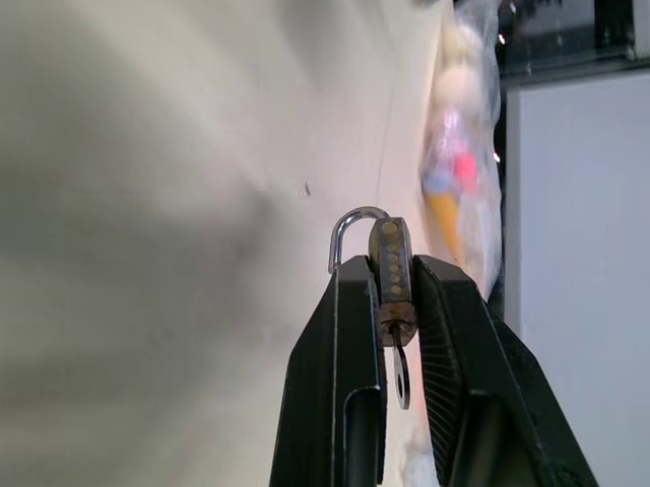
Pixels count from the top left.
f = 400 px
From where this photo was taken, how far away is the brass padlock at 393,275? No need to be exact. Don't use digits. Nine centimetres
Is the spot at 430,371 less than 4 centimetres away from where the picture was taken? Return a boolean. False
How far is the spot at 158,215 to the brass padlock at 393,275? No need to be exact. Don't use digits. Seven centimetres
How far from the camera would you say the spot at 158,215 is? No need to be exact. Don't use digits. Eleven centimetres
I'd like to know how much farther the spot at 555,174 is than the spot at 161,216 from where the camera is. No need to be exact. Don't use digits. Seventy-four centimetres
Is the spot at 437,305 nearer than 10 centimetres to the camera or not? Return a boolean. True
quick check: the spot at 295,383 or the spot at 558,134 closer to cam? The spot at 295,383
